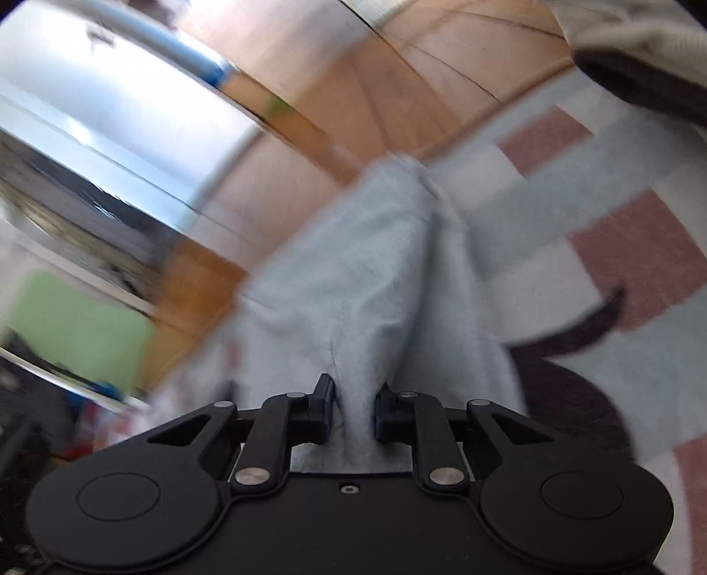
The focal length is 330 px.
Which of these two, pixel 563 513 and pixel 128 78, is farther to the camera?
pixel 128 78

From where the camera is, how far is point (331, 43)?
884 millimetres

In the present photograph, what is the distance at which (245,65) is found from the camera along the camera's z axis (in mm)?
949

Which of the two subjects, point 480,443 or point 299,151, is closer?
point 480,443

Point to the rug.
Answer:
(640, 247)

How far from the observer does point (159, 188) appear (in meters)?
1.537

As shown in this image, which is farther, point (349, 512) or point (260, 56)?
point (260, 56)

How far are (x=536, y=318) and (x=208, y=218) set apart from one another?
1.246 m

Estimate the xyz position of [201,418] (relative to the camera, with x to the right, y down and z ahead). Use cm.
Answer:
(-4.1, 3.1, 8.1)

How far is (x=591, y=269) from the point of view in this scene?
0.142m

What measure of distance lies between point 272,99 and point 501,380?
4.487 ft

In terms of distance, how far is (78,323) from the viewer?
2.999ft

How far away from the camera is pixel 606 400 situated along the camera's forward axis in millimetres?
109

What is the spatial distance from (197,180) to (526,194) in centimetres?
165.8

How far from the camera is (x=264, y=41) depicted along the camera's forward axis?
34.16 inches

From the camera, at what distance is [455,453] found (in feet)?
0.210

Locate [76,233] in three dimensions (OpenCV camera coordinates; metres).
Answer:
(-2.139, -0.583, 1.888)

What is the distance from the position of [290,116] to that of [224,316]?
768 millimetres
